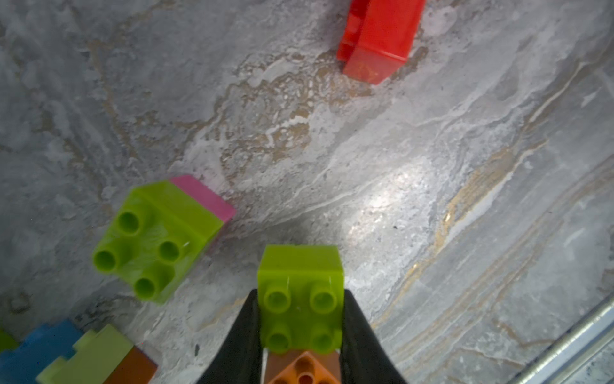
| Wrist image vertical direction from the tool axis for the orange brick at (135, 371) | down |
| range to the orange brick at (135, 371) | 11.8 cm |
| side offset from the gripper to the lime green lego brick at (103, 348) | left by 10.5 cm |
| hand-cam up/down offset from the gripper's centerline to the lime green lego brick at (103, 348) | down by 3.7 cm |
